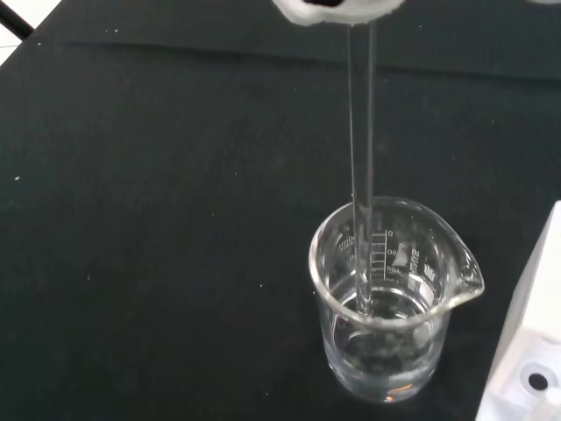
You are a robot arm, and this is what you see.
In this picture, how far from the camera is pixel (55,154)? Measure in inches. Roughly 17.5 inches.
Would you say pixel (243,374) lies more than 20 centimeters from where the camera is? Yes.
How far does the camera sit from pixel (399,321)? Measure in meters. Roughly 0.218 meters.
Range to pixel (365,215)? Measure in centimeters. Roughly 25.8 centimeters.
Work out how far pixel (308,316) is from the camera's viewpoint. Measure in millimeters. Roughly 328 millimeters.
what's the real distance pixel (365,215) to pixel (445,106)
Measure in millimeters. Roughly 209 millimeters.
